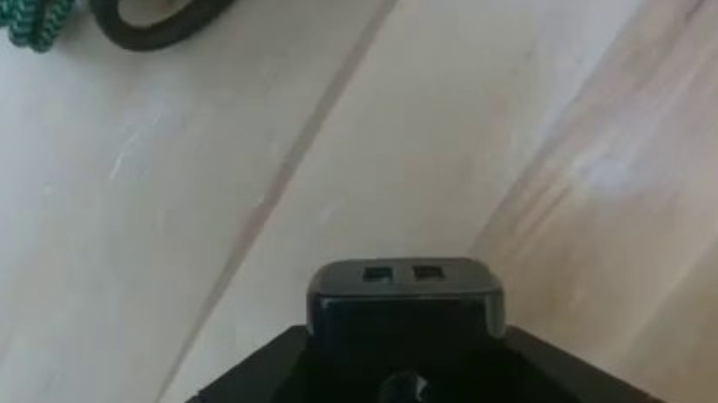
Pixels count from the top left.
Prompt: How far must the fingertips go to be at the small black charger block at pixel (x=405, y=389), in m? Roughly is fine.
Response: Approx. 0.02 m.

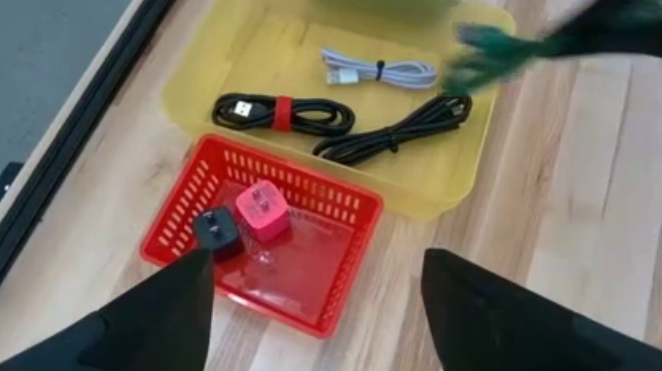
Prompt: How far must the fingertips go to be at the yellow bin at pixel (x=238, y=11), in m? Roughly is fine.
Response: Approx. 0.44 m.

